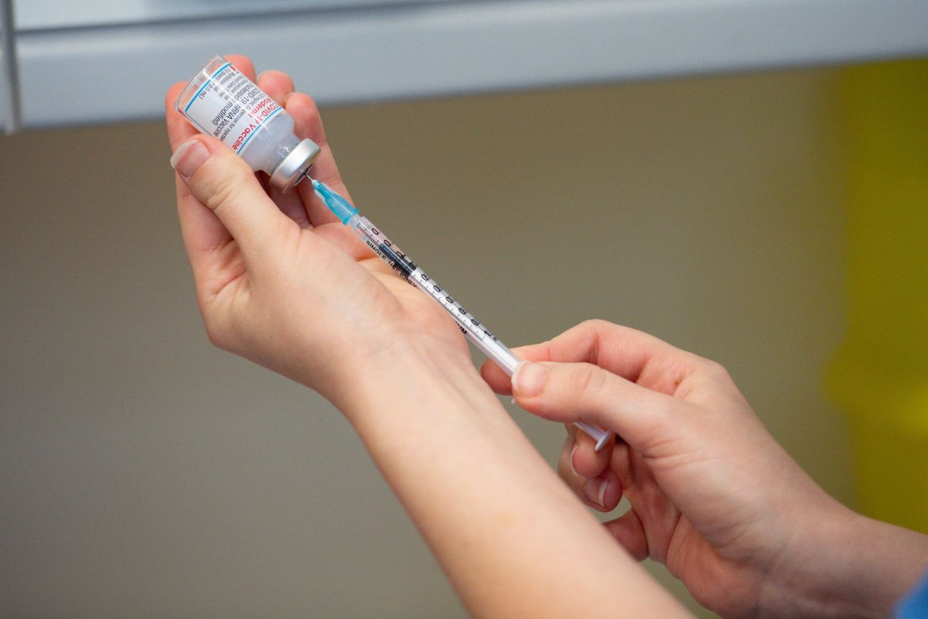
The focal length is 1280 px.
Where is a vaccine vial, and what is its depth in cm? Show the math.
Pixel: (247, 123)
Edge pixels: (193, 76), (307, 173)
Apparent size = sqrt((307 - 193)^2 + (173 - 76)^2) = 150 px
Physical size ≈ 4.8 cm
Depth = focal length * physical size / apparent size = 1280 * 4.8 / 150 = 41.0 cm
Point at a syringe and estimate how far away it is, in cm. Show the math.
Pixel: (433, 290)
Edge pixels: (310, 178), (605, 443)
Apparent size = sqrt((605 - 310)^2 + (443 - 178)^2) = 397 px
Physical size ≈ 13.7 cm
Depth = focal length * physical size / apparent size = 1280 * 13.7 / 397 = 44.2 cm
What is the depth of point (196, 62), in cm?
41.0
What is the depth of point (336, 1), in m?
0.41
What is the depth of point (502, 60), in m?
0.41
